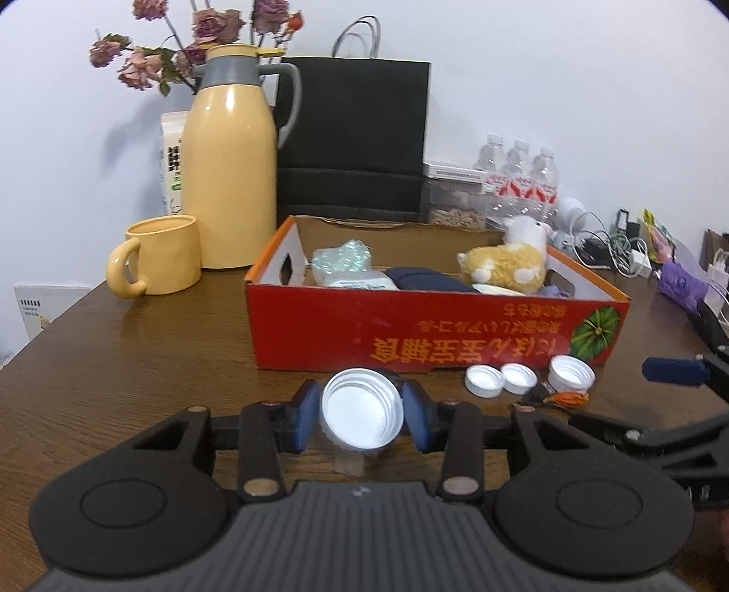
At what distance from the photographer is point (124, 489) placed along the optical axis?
0.048m

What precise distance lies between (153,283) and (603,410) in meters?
0.468

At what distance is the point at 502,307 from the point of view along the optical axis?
0.230m

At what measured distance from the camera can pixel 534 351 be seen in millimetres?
253

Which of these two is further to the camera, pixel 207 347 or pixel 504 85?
pixel 504 85

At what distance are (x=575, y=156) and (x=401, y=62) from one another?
0.463 meters

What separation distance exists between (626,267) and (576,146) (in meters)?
0.302

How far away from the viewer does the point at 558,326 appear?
0.242 meters

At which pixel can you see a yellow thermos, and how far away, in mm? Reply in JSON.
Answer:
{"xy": [229, 181], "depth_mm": 387}

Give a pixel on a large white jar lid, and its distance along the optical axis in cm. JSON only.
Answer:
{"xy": [362, 414], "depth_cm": 14.9}

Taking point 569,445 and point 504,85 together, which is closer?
point 569,445

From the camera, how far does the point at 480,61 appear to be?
53.4 cm

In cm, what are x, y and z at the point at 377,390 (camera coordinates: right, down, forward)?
(0.7, 4.0, 15.5)

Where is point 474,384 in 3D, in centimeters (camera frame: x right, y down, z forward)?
(8.2, 5.9, 23.4)

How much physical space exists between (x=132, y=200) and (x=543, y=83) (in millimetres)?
953

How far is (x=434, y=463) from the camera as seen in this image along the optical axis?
17.8cm

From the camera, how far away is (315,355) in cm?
24.0

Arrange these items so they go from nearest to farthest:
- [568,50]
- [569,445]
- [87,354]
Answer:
[569,445] → [87,354] → [568,50]

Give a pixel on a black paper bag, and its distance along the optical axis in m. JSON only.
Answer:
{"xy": [353, 141], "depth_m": 0.512}

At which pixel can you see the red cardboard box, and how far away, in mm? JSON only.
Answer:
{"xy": [409, 338], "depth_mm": 237}

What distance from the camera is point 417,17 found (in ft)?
1.612

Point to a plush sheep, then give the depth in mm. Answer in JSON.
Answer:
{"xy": [505, 264], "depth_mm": 356}
